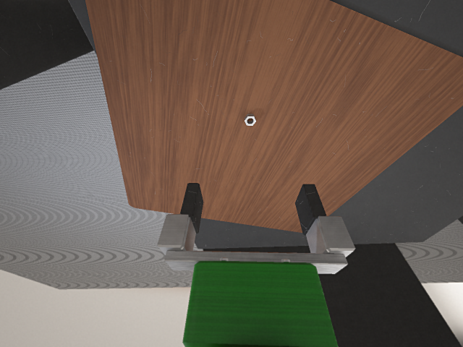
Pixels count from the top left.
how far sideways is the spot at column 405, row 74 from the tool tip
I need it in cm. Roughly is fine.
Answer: right 17 centimetres
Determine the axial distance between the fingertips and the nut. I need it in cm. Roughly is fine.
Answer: about 12 centimetres
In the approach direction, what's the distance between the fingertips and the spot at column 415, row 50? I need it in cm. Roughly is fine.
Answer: about 13 centimetres
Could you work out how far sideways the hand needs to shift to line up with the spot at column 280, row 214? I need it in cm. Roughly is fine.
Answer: right 9 centimetres
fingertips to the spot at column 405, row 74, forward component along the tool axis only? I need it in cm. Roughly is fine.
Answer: about 13 centimetres
